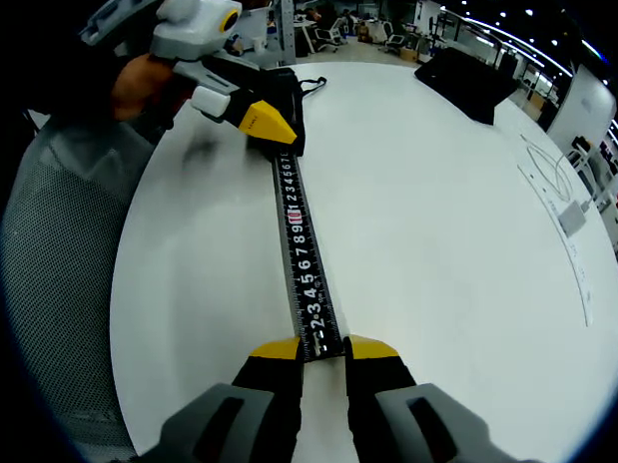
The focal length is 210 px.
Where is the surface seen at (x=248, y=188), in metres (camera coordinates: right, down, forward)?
(-0.057, -0.041, 0.192)

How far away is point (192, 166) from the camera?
8.70 inches

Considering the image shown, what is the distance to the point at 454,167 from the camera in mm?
198

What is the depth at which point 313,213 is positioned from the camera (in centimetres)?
17.2

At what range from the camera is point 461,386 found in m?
0.091

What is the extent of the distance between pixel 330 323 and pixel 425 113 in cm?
33.8

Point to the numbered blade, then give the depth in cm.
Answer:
[302, 263], 13.6 cm

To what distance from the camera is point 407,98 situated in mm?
294

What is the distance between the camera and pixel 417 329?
0.391 feet

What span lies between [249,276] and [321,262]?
54 mm

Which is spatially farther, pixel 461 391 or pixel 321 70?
pixel 321 70

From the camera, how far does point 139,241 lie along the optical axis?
0.171 m

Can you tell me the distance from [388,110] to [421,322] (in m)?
0.286

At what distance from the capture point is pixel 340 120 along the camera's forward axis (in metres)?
0.246

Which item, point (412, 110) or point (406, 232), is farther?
point (412, 110)

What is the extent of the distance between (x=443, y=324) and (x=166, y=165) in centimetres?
35.0

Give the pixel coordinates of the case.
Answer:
[281, 93]

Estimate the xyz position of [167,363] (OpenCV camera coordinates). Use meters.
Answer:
(-0.111, 0.100, 0.112)

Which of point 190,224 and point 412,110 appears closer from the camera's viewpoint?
point 190,224
